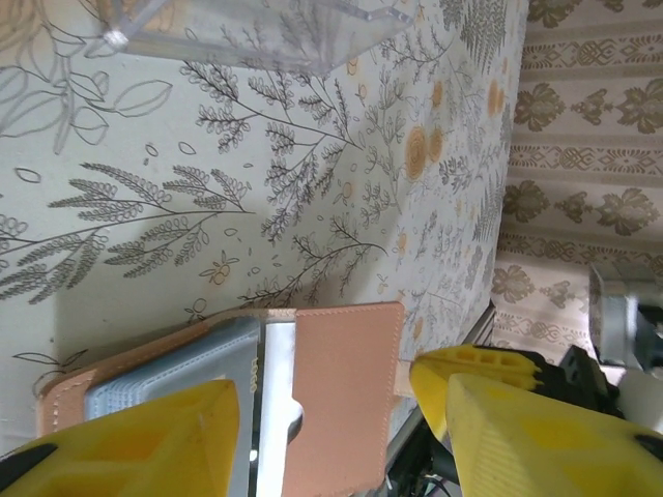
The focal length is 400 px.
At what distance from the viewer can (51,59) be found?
0.10 m

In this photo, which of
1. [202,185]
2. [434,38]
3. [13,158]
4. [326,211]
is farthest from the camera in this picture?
[434,38]

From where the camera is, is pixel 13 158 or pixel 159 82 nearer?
pixel 13 158

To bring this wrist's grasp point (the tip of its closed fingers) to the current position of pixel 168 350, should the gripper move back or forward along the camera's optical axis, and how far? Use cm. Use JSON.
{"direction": "forward", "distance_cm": 4.4}

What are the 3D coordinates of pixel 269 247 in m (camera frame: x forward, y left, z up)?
(0.182, 0.029, 0.001)

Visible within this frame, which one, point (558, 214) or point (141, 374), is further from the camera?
point (558, 214)

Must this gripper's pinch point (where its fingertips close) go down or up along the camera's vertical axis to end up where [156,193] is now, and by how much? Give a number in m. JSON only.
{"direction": "up", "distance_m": 0.053}

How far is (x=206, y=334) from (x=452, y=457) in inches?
14.33

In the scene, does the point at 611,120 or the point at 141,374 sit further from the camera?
the point at 611,120

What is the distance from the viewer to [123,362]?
0.411ft

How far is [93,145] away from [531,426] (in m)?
0.12

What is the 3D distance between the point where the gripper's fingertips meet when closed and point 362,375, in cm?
11.3

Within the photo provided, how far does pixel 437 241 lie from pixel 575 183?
343 millimetres

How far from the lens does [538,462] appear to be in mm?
57

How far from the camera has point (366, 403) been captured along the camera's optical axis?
20.8cm

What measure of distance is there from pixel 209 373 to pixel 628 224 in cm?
62.4

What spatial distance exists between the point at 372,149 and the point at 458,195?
194 millimetres

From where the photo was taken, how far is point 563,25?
0.55 metres

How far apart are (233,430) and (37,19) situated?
0.354 ft

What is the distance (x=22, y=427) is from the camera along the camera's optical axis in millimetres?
109

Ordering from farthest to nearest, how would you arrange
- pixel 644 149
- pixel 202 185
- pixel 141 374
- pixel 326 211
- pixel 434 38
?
pixel 644 149 > pixel 434 38 > pixel 326 211 > pixel 202 185 > pixel 141 374

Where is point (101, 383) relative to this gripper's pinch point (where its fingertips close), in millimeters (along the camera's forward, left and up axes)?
(23, 70, -5)

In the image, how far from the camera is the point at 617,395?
0.19 meters

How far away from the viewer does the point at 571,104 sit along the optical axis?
56.5 cm

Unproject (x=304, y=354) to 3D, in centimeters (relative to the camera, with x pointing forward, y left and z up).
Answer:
(17.6, 1.4, -4.6)

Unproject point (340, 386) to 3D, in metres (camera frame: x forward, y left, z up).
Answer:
(0.193, -0.003, -0.066)

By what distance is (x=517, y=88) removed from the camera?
1.815 feet
